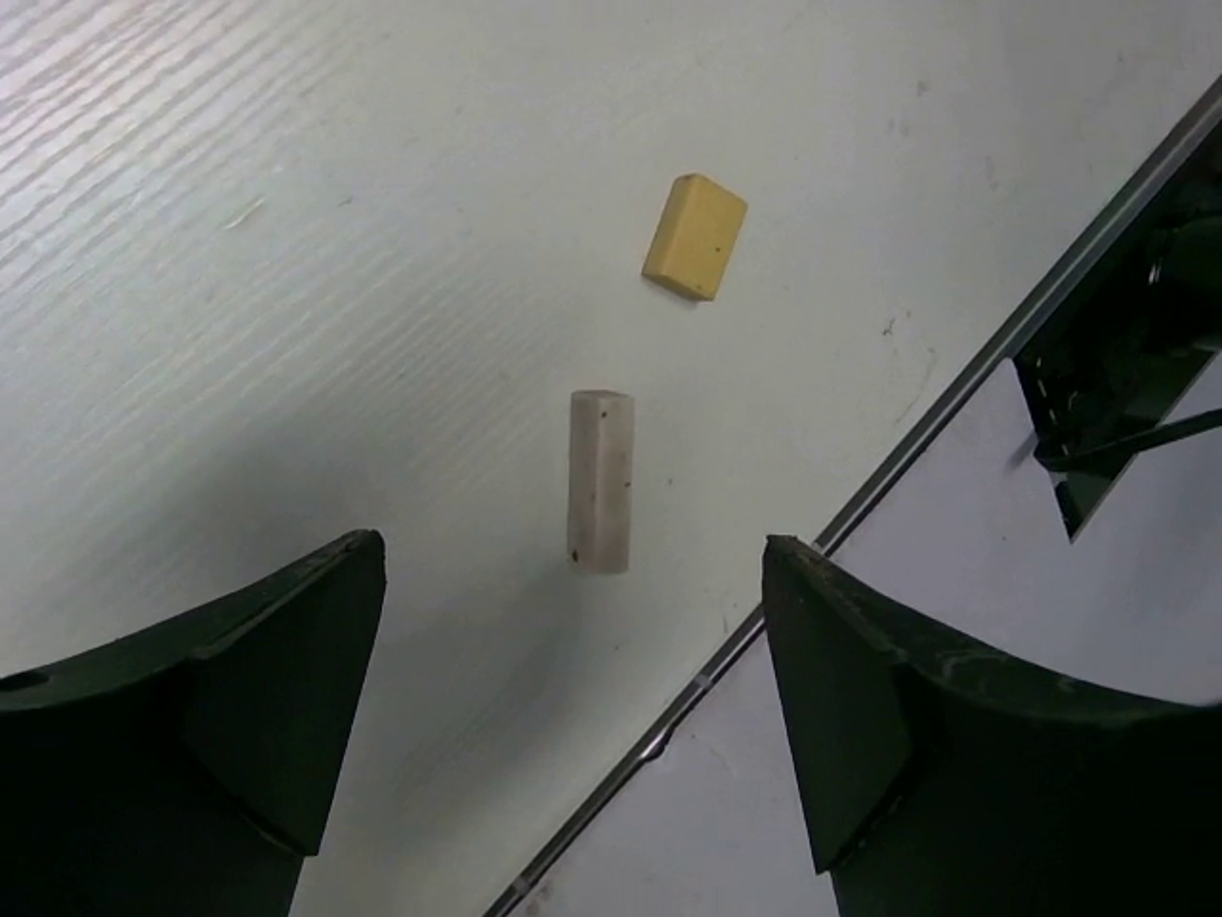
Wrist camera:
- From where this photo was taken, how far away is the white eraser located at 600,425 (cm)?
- 21.6 cm
